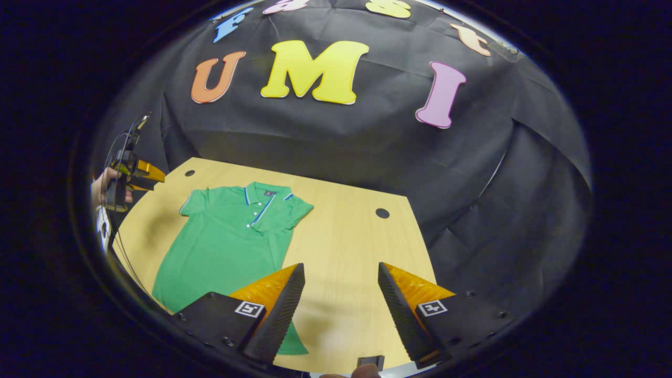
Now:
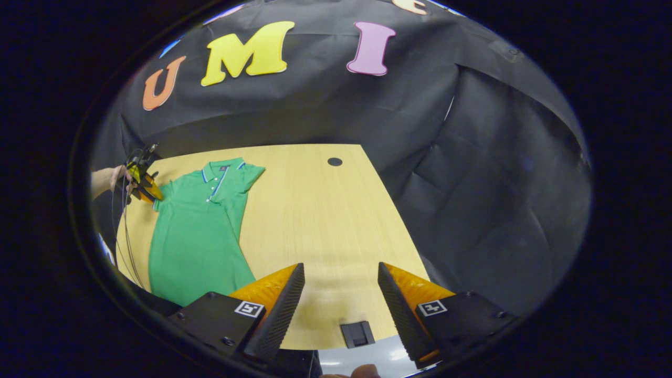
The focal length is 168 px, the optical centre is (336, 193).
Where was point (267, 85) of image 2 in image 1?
[332, 116]
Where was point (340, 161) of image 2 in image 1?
[387, 214]
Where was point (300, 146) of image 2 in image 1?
[349, 187]
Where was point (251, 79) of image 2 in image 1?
[316, 103]
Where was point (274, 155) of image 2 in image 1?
[323, 193]
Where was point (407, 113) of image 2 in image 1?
[458, 170]
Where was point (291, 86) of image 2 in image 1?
[356, 124]
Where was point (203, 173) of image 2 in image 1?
[246, 192]
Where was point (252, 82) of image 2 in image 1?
[317, 108]
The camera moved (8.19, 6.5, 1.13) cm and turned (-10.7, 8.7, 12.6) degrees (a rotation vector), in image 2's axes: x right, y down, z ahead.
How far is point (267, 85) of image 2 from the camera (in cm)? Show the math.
In image 1: (332, 116)
Lens distortion: too large to triangulate
Depth: about 43.6 cm
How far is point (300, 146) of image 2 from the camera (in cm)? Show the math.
In image 1: (349, 187)
Lens distortion: too large to triangulate
Depth: about 66.4 cm
